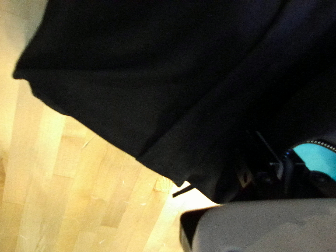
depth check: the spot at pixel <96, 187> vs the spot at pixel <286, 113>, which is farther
the spot at pixel <96, 187>

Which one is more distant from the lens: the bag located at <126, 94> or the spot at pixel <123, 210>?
the spot at pixel <123, 210>

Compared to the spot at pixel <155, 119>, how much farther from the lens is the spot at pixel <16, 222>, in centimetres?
about 15.0 centimetres

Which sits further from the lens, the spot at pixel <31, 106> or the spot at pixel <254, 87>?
the spot at pixel <31, 106>

